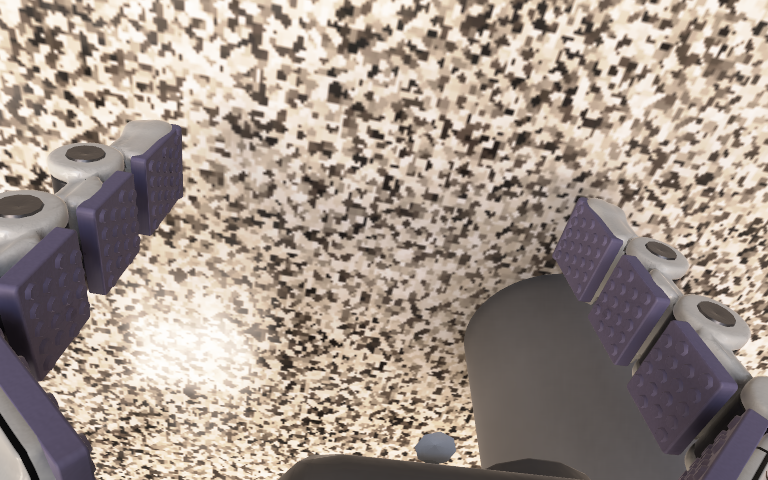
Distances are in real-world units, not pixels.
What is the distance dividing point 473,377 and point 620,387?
2.48 inches

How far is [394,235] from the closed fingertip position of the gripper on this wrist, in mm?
56

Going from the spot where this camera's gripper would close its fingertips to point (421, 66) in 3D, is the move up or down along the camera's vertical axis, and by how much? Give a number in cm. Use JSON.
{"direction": "up", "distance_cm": 4.5}

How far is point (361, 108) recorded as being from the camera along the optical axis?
0.17 m

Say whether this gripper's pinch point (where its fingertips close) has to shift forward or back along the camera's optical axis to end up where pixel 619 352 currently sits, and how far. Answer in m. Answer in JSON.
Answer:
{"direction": "back", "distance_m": 0.028}

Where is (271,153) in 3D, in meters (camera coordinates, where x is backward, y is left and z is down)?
(-0.183, 0.042, -0.032)

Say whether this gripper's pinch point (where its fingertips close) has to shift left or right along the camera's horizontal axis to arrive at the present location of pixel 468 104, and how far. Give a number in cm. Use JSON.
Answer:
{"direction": "right", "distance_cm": 3.0}

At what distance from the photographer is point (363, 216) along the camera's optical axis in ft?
0.65

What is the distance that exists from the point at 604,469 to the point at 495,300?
89mm

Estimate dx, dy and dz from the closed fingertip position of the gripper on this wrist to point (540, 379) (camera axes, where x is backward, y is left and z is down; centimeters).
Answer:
(-2.3, -5.5, 6.2)

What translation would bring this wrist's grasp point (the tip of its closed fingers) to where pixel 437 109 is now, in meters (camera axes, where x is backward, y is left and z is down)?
(-0.026, -0.019, -0.032)

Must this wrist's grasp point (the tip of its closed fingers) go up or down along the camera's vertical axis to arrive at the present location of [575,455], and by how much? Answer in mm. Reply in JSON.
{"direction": "down", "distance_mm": 77}

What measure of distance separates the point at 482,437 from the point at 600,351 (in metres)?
0.05

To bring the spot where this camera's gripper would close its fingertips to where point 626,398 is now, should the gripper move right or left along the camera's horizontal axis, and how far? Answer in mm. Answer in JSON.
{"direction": "right", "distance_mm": 77}

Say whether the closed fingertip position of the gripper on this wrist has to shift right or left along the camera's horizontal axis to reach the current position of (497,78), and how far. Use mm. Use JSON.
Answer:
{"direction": "right", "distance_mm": 39}

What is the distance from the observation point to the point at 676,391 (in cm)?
10.0

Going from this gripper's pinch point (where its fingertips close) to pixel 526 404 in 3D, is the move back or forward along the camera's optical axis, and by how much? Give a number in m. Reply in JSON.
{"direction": "forward", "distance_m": 0.020}

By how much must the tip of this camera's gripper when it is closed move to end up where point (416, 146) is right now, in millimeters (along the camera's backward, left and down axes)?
(-33, -12, -21)

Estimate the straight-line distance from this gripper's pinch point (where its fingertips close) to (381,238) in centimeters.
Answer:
5.7

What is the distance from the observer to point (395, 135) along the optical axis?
0.18 meters
